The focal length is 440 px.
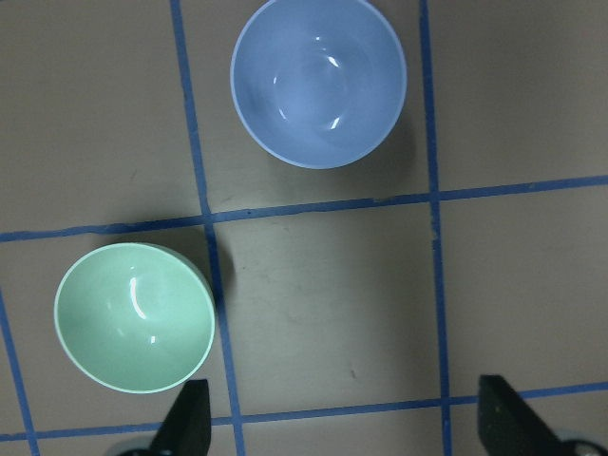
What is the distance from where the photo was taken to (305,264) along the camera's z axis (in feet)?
1.567

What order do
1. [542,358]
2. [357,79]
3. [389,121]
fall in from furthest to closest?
[542,358] > [357,79] > [389,121]

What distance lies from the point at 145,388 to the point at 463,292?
0.344 m

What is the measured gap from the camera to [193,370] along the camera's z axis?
42.2cm

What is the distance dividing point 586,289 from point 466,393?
0.175 m

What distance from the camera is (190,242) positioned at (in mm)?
474

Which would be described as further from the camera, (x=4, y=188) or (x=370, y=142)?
(x=4, y=188)

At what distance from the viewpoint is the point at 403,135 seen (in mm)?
454

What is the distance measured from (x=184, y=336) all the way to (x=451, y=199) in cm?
31.7

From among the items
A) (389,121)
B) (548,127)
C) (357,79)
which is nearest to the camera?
(389,121)

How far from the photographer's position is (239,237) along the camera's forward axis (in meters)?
0.472

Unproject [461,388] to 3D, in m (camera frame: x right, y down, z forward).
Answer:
(0.176, 0.181, 0.502)

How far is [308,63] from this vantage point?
428 millimetres

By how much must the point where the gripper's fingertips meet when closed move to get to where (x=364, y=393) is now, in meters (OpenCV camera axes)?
(0.054, 0.130, 0.344)

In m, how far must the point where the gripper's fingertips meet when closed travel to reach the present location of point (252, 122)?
0.285

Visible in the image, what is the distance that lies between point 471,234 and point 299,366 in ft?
0.784

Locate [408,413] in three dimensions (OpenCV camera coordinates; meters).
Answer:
(0.117, 0.212, 0.508)

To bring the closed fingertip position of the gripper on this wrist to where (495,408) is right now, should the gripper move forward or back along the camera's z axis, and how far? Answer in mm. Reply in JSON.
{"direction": "back", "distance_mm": 30}

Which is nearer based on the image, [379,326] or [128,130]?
[128,130]

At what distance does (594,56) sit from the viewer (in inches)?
17.26

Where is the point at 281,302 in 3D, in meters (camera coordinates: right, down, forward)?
(-0.027, 0.080, 0.485)

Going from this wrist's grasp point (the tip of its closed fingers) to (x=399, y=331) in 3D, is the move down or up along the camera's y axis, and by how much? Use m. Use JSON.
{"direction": "down", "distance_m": 0.055}

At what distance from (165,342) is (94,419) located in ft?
0.474

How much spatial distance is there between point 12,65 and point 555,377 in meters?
0.671

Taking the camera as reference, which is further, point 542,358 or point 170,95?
point 542,358

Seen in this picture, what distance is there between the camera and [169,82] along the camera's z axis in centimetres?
44.4

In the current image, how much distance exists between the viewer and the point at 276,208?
1.532 ft
